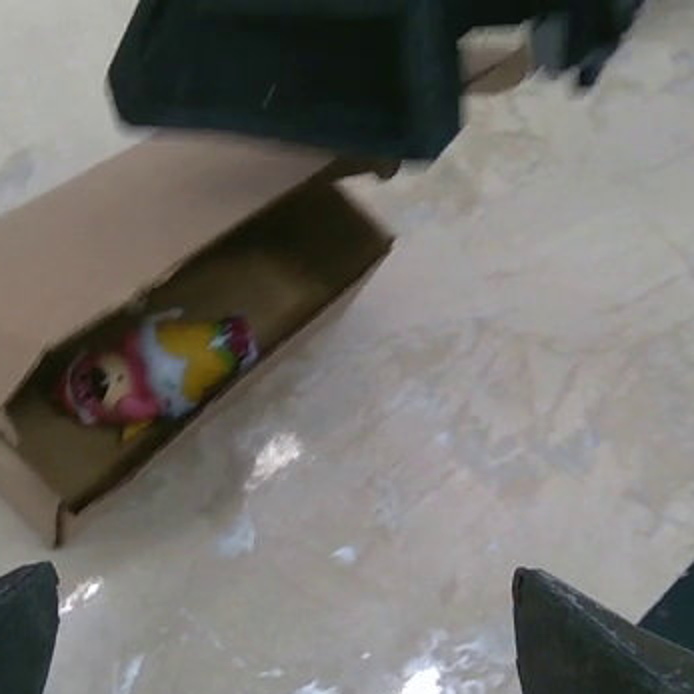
Q1. Is the box at (213, 227) closer to the left or right edge of the photo?
A1. Left.

Q2. Is the box at (213, 227) neither left of the centre nor in the exact middle of the photo?
A2. No.

